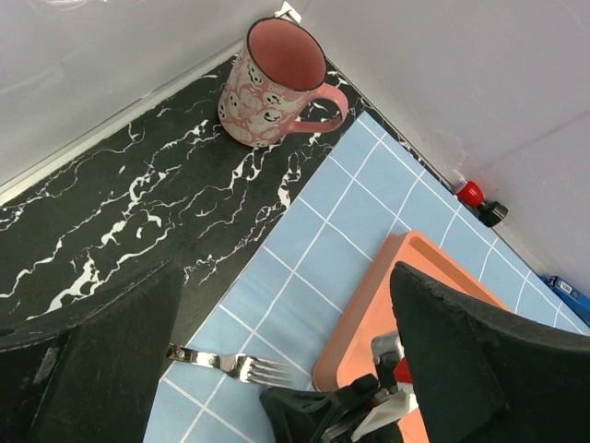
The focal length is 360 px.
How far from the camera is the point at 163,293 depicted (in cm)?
13.0

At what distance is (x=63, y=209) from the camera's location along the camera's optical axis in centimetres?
33.3

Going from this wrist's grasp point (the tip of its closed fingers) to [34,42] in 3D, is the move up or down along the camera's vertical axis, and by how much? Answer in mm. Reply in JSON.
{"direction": "up", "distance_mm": 149}

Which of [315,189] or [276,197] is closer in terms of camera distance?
[276,197]

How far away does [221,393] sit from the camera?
0.338m

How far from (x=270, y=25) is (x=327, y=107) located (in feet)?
0.609

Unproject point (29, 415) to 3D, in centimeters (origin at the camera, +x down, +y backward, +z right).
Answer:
(3.5, -6.5, -4.7)

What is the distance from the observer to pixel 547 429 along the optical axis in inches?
2.45

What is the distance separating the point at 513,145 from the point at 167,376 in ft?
1.710

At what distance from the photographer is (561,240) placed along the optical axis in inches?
21.94

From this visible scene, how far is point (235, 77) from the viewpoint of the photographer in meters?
0.364

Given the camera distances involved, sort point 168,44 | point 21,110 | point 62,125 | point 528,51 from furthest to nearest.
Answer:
point 528,51
point 168,44
point 62,125
point 21,110

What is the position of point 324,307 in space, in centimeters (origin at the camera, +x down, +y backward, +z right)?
(9.5, -41.1, 4.2)

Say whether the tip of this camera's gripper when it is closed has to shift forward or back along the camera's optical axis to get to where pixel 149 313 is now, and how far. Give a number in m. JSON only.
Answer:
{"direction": "back", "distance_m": 0.032}

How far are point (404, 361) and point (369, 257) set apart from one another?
0.800ft

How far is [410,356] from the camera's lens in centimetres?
12.4

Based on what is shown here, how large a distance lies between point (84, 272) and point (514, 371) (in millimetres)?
343

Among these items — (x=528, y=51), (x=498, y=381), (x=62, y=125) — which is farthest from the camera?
(x=528, y=51)

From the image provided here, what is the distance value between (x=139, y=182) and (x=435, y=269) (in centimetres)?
38.4

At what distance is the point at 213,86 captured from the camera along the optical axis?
17.58 inches

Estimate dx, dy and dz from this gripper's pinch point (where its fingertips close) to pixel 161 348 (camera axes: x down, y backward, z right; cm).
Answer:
(2.5, 2.1, -4.3)

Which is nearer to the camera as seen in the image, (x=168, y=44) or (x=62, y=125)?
(x=62, y=125)

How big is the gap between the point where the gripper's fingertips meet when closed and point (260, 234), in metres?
0.260

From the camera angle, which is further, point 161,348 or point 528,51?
point 528,51

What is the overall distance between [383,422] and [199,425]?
0.173m

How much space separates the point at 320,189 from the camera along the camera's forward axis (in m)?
0.463

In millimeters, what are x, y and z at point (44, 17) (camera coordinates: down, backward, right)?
(-143, -247, -169)
